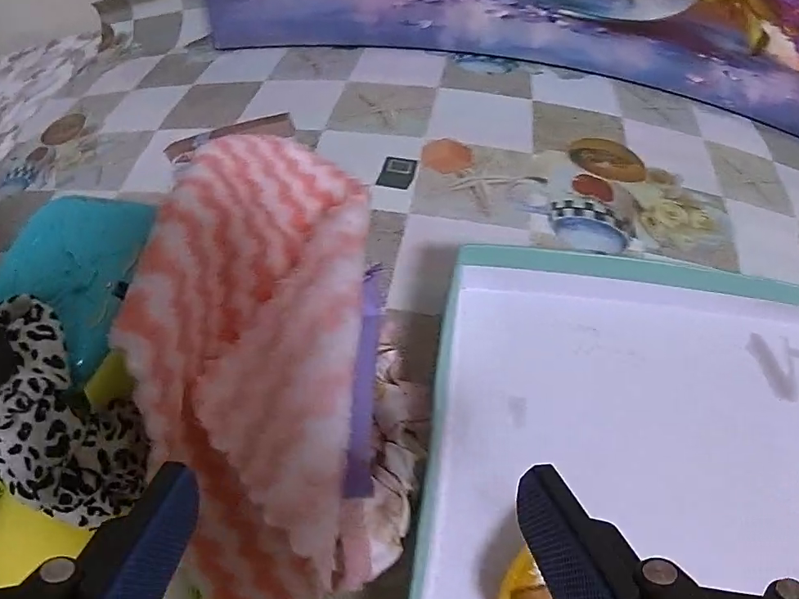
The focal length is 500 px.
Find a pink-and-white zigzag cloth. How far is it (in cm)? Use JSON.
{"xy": [237, 322], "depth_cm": 18.4}
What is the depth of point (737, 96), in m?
0.280
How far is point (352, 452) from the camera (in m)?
0.147
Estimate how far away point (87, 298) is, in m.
0.154
